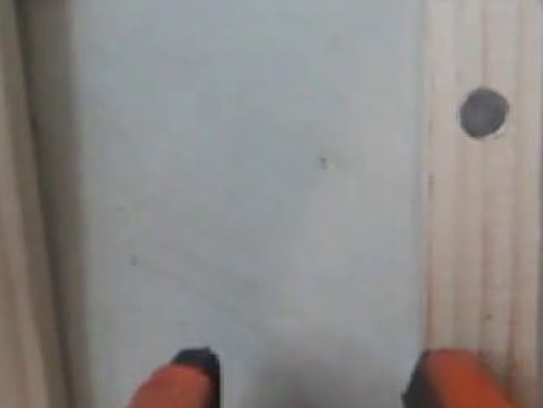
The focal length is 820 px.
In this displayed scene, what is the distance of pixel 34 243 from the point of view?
13.0cm

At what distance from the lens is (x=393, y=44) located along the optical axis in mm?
125

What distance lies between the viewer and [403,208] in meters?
0.126

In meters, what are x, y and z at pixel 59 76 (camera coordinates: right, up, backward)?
(-0.034, 0.020, -0.134)

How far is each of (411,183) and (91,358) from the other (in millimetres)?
59

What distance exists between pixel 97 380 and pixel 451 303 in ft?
0.193

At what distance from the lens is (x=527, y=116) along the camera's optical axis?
12.1 cm

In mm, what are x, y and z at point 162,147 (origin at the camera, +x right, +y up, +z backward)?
(-17, 9, -132)

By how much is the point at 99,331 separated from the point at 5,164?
3.1 cm

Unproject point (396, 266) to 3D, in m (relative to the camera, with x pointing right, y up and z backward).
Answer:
(0.020, -0.010, -0.127)

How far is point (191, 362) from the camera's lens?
0.110m

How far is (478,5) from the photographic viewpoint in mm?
121

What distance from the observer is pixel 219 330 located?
13.3cm

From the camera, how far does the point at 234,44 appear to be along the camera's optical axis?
0.424 ft

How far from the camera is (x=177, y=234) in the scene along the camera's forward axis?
0.133 meters

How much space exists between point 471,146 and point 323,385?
4.4cm

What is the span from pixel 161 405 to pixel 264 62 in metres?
0.056
